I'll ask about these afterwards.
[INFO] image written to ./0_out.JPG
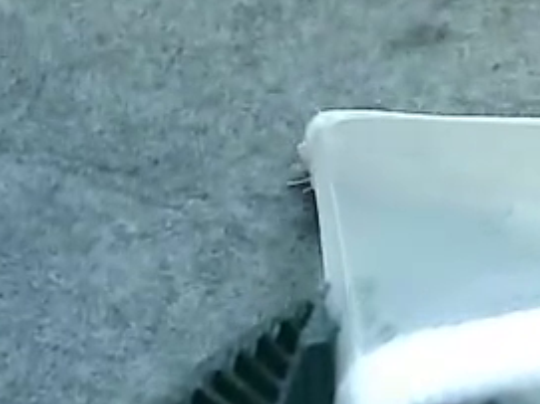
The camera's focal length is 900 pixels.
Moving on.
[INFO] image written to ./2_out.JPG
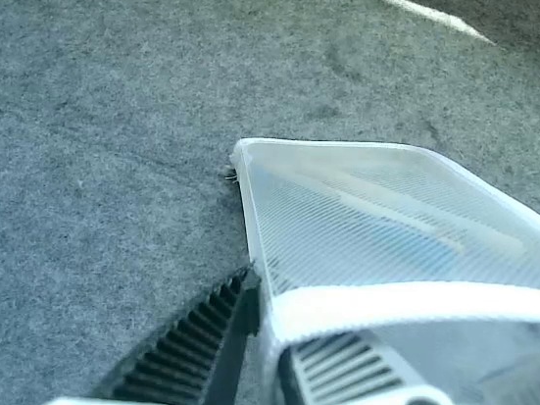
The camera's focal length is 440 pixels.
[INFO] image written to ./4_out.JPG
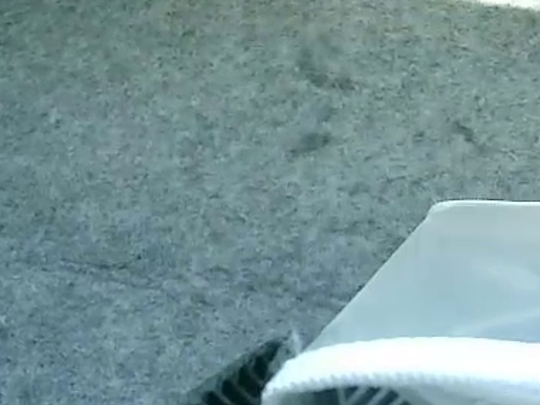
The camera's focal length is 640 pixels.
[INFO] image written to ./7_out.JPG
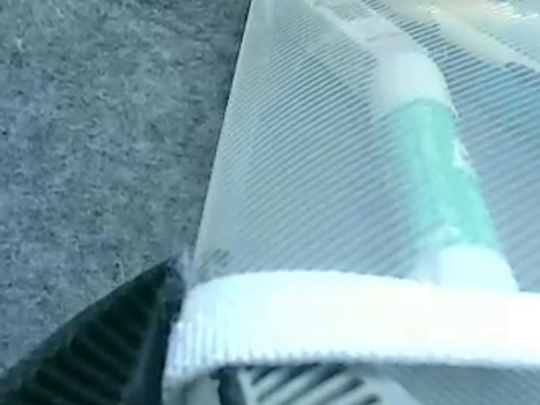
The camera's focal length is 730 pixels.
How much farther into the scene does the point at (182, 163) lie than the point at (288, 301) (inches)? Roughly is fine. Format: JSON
{"estimate_in": 6}
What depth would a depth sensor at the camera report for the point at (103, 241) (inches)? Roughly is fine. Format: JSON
{"estimate_in": 10}
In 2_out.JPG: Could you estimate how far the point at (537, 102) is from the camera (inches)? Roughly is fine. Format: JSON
{"estimate_in": 13}
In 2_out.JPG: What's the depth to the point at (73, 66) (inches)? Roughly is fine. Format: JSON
{"estimate_in": 12}
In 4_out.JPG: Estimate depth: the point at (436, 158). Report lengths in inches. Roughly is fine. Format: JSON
{"estimate_in": 11}
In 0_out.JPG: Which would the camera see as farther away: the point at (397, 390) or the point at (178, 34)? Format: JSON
{"estimate": "point at (178, 34)"}
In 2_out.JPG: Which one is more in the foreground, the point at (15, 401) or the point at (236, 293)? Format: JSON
{"estimate": "point at (236, 293)"}
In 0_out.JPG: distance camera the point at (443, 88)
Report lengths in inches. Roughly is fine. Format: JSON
{"estimate_in": 12}
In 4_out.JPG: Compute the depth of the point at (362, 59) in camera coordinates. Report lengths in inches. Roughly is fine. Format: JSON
{"estimate_in": 12}
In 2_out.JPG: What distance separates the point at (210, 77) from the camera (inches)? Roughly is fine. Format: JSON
{"estimate_in": 12}
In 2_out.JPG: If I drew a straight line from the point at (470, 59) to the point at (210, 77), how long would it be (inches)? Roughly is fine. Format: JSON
{"estimate_in": 8}
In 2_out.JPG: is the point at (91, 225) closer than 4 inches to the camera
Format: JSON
{"estimate": false}
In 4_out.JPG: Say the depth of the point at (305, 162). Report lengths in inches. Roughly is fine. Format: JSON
{"estimate_in": 11}
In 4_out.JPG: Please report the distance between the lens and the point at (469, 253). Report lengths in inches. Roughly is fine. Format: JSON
{"estimate_in": 10}
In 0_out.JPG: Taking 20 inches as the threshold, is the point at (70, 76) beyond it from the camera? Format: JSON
{"estimate": false}
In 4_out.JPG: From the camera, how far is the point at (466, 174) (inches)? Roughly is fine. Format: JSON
{"estimate_in": 11}
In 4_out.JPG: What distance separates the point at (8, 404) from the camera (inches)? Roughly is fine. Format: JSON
{"estimate_in": 10}
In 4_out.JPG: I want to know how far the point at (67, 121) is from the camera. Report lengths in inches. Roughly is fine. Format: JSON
{"estimate_in": 12}
